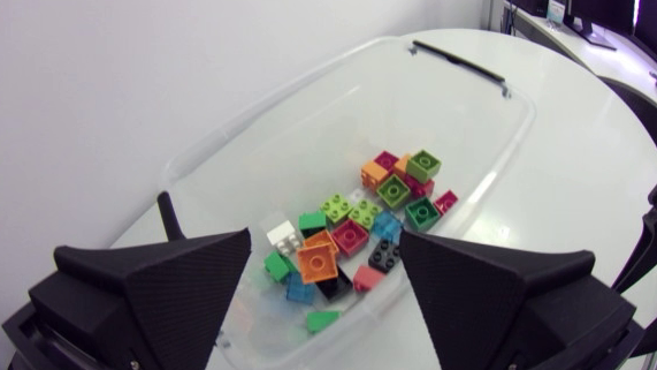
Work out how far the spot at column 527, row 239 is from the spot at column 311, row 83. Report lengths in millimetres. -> Measured in 3D, the distance from the spot at column 527, row 239 to the spot at column 311, row 83 is 327 millimeters.
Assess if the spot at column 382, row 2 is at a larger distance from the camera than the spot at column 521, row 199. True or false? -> True.
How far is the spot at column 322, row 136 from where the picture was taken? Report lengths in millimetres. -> The spot at column 322, row 136 sits 274 millimeters from the camera.
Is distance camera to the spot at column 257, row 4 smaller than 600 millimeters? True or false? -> True.
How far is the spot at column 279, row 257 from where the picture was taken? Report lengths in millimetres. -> The spot at column 279, row 257 has a depth from the camera of 278 millimeters.
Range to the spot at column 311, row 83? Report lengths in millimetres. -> The depth at the spot at column 311, row 83 is 234 millimeters.
